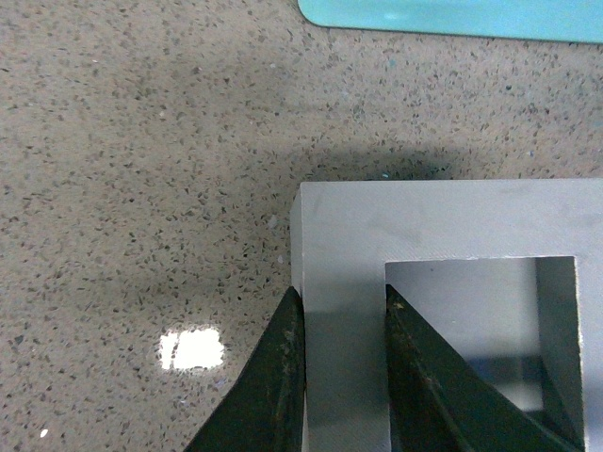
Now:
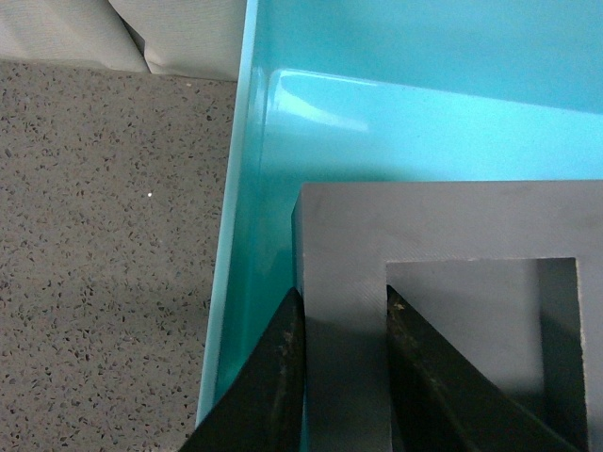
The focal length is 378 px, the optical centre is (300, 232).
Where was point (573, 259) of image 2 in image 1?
moved
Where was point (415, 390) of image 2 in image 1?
on the gripper
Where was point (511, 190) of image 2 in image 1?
moved
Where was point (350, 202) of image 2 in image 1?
moved
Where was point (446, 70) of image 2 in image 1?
out of view
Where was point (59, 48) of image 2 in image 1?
out of view
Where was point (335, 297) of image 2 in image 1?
moved
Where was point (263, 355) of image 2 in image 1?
on the gripper
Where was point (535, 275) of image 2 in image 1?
moved
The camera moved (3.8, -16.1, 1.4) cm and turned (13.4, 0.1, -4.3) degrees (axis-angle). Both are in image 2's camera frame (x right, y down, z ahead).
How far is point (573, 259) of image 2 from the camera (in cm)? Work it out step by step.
In image 1: it moved, so can't triangulate
Depth by eye ≈ 9.3 cm
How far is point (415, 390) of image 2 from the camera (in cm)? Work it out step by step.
In image 1: it moves with the camera, so can't triangulate
Depth by eye ≈ 7.6 cm
